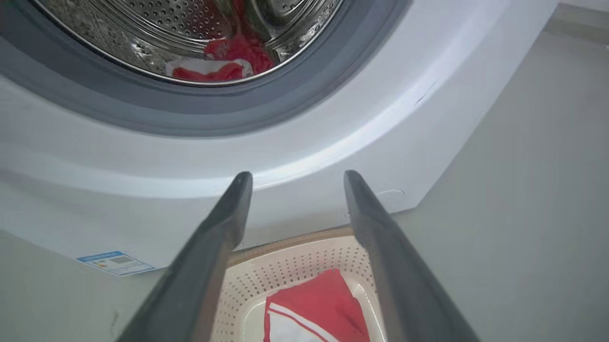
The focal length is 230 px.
<question>Ranking the spot at pixel (310, 69) and the spot at pixel (231, 327) by distance from the camera, which comes out farther? Format: JSON</question>
<answer>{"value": "spot at pixel (231, 327)"}</answer>
<question>Please determine how far apart the spot at pixel (112, 188) and the spot at pixel (294, 282) are. (Unit: centimetres) A rough figure will do. Format: JSON</question>
<answer>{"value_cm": 32}</answer>
<question>camera to the spot at pixel (294, 282) longer than camera to the spot at pixel (112, 188)? Format: JSON</question>
<answer>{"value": true}</answer>
<question>If I'm looking through this camera, how far away is the spot at pixel (90, 109)? (Unit: centimetres) A rough figure will do. Format: JSON</question>
<answer>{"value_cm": 20}</answer>
